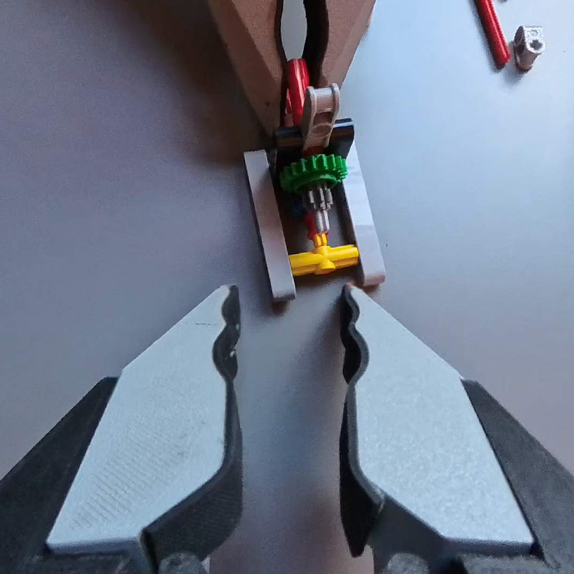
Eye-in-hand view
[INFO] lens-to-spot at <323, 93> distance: 122 millimeters
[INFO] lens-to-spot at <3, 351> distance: 148 millimeters
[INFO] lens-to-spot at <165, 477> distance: 69 millimeters
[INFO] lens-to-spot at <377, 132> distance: 174 millimeters
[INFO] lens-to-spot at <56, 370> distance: 146 millimeters
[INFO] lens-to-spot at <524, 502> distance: 65 millimeters
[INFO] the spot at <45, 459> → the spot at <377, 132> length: 155 millimeters
